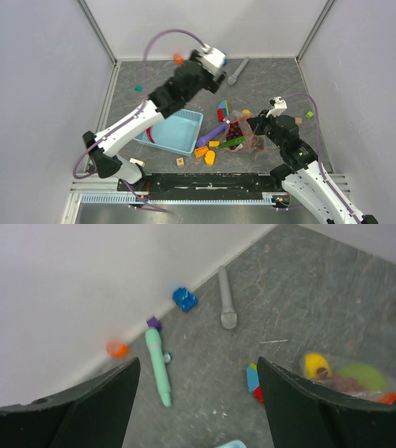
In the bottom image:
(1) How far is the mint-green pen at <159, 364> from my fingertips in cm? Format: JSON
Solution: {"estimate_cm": 42.5}
